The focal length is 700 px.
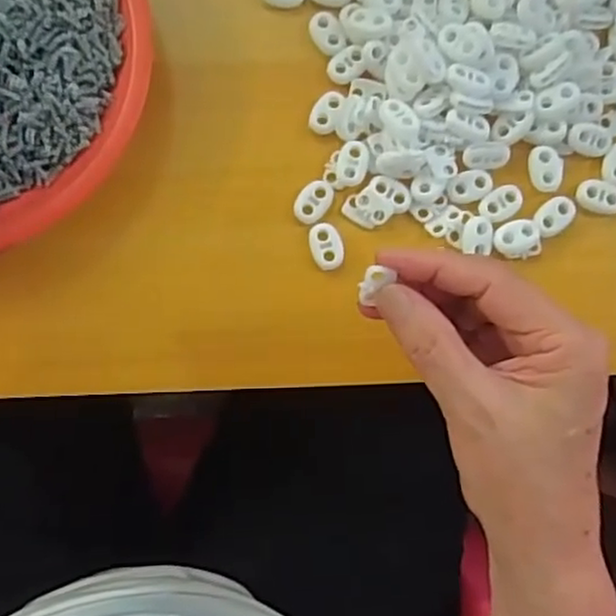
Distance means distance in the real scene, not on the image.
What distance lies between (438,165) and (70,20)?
18.4 centimetres

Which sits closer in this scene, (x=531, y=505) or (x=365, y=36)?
(x=531, y=505)

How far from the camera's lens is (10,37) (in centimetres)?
31.2

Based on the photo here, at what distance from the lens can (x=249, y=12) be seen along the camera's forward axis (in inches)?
13.83

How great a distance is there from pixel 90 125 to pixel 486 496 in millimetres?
236

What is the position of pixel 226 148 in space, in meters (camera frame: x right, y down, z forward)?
(-0.040, -0.079, 0.342)

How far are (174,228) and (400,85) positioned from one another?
12.8 cm

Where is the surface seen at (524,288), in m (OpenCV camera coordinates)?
(0.077, -0.007, 0.247)

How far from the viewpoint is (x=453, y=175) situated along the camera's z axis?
1.096ft

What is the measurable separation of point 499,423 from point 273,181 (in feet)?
0.530

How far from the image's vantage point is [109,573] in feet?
1.436

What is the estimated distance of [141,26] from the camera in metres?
0.324

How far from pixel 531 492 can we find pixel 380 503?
11.54 inches

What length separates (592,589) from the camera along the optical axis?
0.266 metres

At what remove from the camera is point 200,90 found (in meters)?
0.345

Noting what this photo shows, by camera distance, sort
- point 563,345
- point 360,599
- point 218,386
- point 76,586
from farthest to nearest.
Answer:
point 360,599
point 76,586
point 218,386
point 563,345

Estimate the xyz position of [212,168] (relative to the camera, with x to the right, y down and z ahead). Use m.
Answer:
(-0.046, -0.068, 0.340)

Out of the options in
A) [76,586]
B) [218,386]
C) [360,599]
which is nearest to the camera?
[218,386]

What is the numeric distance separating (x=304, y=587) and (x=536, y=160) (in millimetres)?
352

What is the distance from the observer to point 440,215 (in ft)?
1.102

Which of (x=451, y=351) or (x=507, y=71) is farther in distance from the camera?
(x=507, y=71)

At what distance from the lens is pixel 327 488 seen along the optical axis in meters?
0.536
